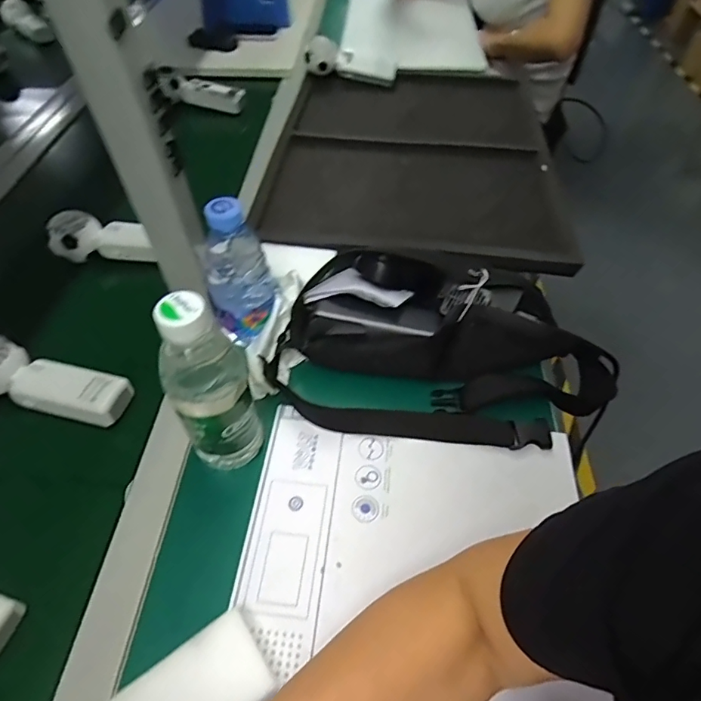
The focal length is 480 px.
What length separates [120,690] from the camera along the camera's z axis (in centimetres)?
32.3

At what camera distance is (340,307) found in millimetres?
480

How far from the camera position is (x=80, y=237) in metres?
0.598

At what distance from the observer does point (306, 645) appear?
0.352 meters

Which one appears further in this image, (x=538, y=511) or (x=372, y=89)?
(x=372, y=89)

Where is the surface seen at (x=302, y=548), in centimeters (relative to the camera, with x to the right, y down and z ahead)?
(-3.9, 16.2, 39.4)

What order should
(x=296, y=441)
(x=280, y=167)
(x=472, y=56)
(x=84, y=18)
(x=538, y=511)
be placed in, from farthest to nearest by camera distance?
(x=472, y=56) > (x=280, y=167) > (x=296, y=441) > (x=538, y=511) > (x=84, y=18)

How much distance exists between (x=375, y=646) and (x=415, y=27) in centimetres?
135.5

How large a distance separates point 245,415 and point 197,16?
115.8 cm

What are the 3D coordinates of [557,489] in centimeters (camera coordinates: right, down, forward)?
(18.1, 12.2, 42.2)

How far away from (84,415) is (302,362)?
0.213 metres

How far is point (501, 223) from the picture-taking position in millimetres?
640

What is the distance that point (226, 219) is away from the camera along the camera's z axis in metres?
0.422

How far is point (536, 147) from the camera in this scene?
73.8 cm

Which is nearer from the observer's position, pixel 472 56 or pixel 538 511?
pixel 538 511

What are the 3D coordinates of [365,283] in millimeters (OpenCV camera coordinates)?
(16, -67, 484)

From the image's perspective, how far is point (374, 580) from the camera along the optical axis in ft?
1.241

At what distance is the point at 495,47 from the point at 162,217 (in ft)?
3.353

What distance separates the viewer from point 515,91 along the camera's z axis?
86.3 centimetres

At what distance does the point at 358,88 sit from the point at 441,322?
658mm

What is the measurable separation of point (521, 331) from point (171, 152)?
0.345 m

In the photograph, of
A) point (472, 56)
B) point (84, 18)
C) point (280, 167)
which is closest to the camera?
point (84, 18)

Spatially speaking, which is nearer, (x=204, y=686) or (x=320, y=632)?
(x=204, y=686)
